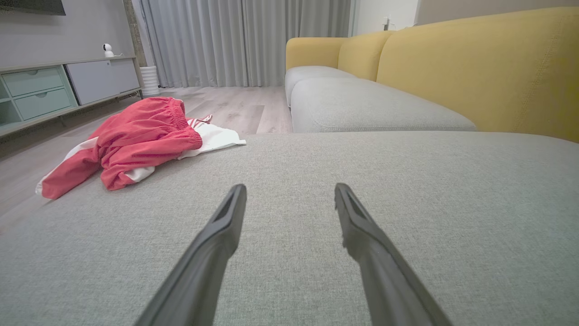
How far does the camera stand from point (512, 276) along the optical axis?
181mm

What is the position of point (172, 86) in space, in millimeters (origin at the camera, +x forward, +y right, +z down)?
(3551, -1920, -1418)

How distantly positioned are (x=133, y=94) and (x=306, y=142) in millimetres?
3140

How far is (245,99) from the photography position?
8.708ft

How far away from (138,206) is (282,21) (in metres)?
3.739

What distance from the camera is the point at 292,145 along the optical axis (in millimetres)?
407

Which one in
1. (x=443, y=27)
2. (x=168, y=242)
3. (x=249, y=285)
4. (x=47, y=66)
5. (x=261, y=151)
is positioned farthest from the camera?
(x=47, y=66)

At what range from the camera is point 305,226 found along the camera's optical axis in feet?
0.747

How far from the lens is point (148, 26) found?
3.142 m

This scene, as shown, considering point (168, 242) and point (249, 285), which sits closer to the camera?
point (249, 285)

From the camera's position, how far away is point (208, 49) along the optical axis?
131.30 inches

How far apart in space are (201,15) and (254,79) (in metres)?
1.140

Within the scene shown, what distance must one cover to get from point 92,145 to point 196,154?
6.39 inches

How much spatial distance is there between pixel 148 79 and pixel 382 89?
9.511ft

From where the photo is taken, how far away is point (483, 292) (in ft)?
0.565

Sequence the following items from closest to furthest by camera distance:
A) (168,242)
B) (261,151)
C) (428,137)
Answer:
(168,242) → (261,151) → (428,137)

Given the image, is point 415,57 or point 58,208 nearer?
point 58,208

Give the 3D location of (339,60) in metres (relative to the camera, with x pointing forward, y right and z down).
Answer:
(2.593, 0.578, -1.327)

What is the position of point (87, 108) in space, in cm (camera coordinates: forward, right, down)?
(218.8, -208.6, -66.4)

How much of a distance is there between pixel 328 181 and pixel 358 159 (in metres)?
0.084

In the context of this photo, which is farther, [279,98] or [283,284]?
[279,98]

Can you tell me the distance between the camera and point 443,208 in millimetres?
246

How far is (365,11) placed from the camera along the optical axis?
2.566 m
